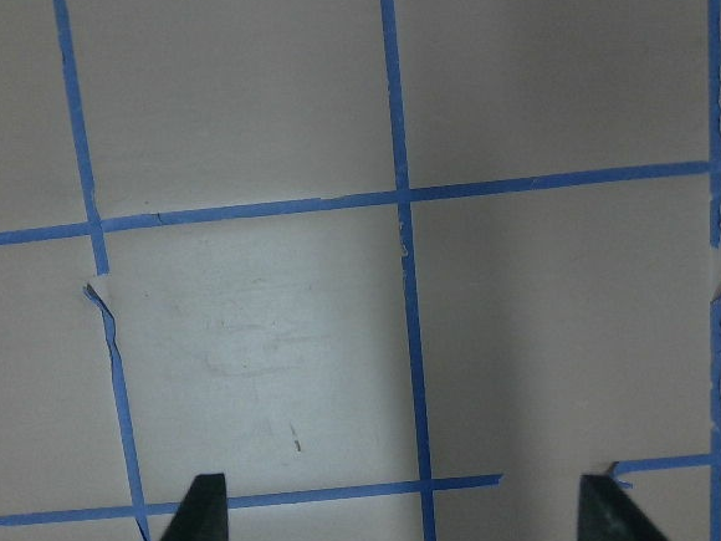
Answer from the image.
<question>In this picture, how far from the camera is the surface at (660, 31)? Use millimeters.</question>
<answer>Around 435 millimeters.</answer>
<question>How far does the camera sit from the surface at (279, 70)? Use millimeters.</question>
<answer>The surface at (279, 70) sits about 436 millimeters away.</answer>
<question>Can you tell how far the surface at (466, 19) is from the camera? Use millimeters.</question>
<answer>433 millimeters.</answer>
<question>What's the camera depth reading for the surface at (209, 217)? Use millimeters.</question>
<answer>450 millimeters, roughly.</answer>
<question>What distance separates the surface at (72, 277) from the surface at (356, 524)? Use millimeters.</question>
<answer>About 308 millimeters.</answer>
